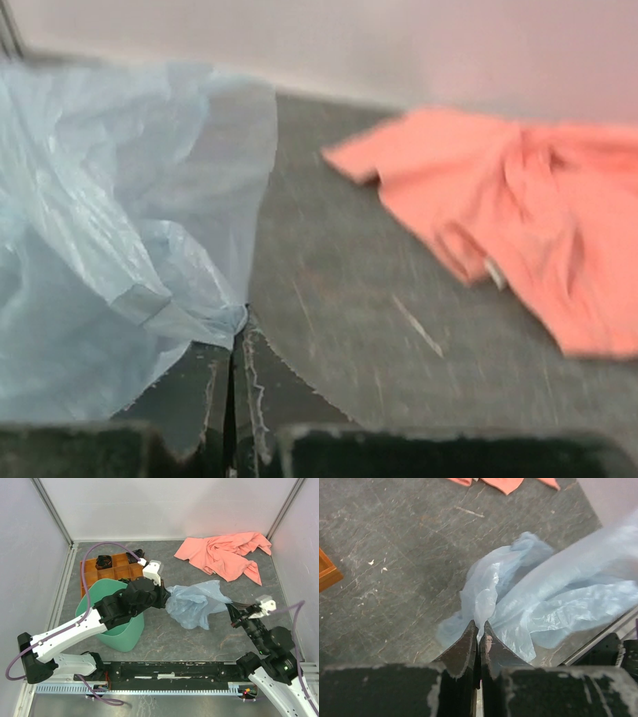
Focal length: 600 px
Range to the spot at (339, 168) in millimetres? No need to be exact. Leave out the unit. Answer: 653
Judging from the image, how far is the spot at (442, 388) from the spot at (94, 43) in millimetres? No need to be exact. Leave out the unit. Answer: 756
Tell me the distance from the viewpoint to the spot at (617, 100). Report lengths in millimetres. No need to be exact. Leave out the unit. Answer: 677
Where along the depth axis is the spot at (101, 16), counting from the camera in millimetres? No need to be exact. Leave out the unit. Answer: 865
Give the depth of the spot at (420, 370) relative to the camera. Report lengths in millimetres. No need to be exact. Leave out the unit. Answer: 471
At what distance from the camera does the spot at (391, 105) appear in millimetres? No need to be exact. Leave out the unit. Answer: 757
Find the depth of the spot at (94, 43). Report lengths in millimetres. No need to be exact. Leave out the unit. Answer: 904
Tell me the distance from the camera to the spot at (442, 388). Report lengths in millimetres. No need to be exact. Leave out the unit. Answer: 460
